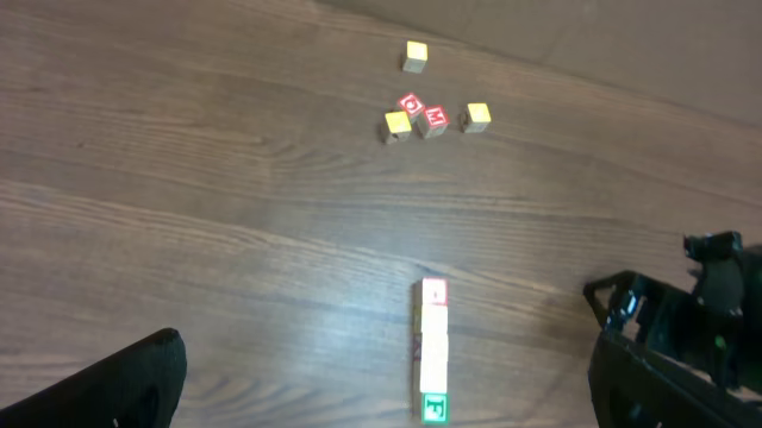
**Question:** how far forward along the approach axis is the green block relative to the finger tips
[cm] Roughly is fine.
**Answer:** Approximately 21cm

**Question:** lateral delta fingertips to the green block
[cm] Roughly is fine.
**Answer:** Right 6cm

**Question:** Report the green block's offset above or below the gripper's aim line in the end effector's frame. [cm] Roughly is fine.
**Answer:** Down 29cm

